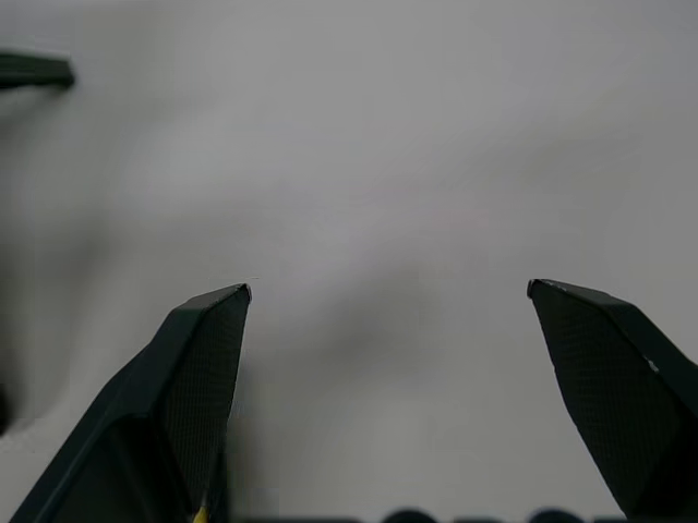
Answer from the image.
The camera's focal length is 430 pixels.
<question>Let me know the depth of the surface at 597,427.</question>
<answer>It's roughly 3.0 in from the lens.</answer>
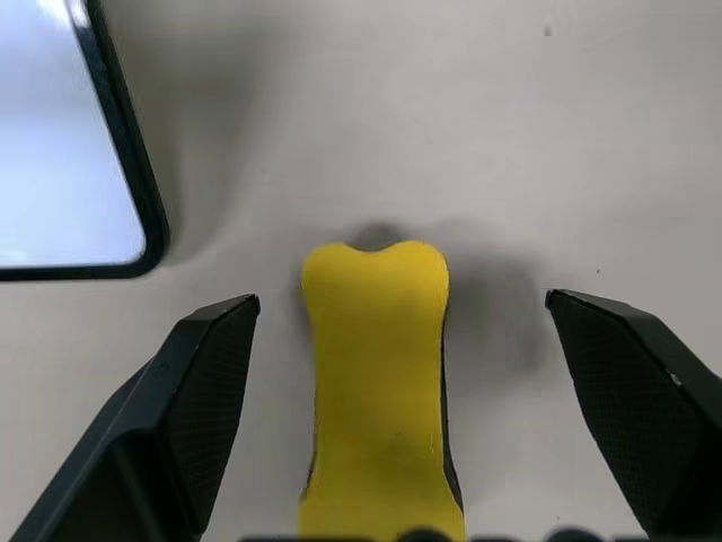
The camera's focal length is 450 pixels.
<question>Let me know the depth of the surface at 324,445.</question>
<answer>It's roughly 3.9 in from the lens.</answer>
